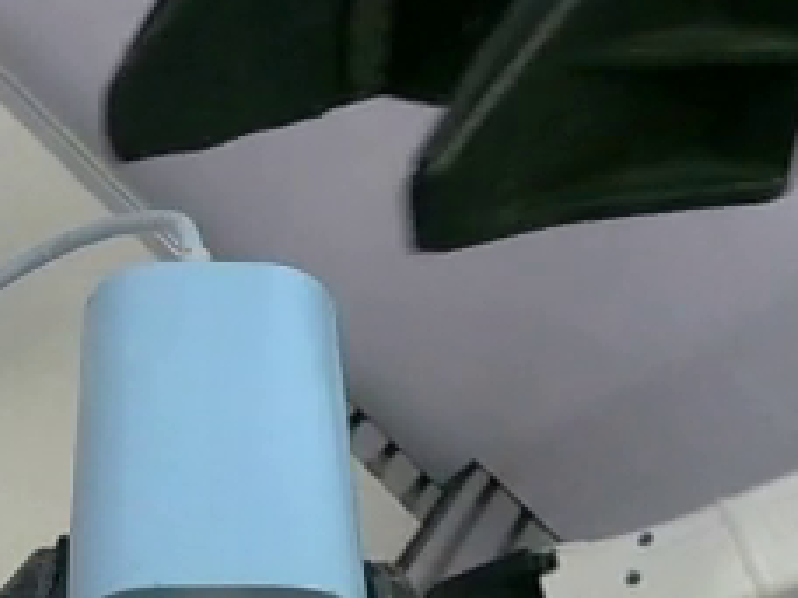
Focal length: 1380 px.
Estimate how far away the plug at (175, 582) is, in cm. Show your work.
Real size ≈ 2.6 cm
Endpoints: (68, 582), (365, 582)
Apparent size = 365 − 68 = 297 px
Distance = focal length × real size ÷ apparent size = 1380 × 2.6 ÷ 297 = 12.1 cm
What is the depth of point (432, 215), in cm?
18.3
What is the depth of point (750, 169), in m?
0.224
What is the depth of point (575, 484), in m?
0.880
